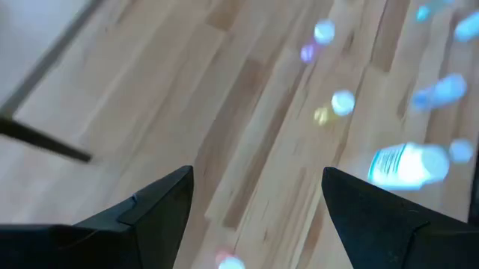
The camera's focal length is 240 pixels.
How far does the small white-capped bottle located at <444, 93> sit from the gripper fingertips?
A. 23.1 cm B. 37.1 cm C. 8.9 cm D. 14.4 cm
B.
